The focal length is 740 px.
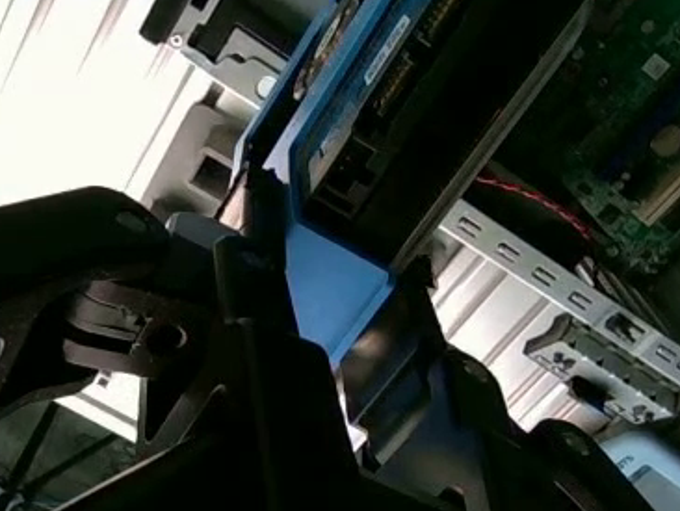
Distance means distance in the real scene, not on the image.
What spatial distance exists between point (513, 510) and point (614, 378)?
13.96 inches

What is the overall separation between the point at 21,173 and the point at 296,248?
430 mm

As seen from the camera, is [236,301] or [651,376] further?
[651,376]

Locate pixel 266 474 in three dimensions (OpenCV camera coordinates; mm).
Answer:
(-8, 23, 74)

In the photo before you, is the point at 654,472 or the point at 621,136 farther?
the point at 654,472

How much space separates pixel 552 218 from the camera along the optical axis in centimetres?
35.0

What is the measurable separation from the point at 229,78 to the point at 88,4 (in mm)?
206

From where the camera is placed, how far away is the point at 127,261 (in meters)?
0.100

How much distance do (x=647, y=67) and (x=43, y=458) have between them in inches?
60.35

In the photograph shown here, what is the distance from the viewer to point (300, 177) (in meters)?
0.150

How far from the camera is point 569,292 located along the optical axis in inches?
13.87

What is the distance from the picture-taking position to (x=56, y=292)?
0.090m

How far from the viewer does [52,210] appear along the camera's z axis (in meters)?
0.098

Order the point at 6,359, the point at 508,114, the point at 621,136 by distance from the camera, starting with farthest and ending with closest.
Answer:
1. the point at 621,136
2. the point at 508,114
3. the point at 6,359

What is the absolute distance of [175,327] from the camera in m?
0.110

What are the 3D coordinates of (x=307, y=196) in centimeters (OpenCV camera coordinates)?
(-0.7, -1.1, 14.2)

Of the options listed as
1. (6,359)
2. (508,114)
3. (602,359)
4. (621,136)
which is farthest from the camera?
(621,136)

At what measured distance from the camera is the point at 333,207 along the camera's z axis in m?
0.143

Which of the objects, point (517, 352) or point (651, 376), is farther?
point (517, 352)

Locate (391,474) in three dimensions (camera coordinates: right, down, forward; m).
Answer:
(0.008, 0.036, 0.122)

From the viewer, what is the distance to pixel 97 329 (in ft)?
0.340

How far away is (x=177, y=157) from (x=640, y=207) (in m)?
0.305

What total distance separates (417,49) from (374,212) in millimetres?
31
